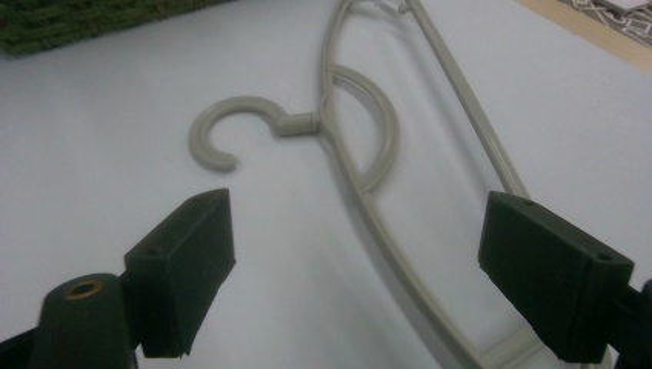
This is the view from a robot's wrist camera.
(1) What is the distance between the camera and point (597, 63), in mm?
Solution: Somewhere near 289 millimeters.
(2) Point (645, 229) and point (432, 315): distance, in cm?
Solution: Approximately 14.7 centimeters.
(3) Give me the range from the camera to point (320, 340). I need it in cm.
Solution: Close to 15.2 centimeters.
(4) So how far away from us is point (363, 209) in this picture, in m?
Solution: Estimated at 0.187 meters.
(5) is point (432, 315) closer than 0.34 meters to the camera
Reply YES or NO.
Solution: YES
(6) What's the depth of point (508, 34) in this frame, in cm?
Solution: 30.9 centimeters, roughly.
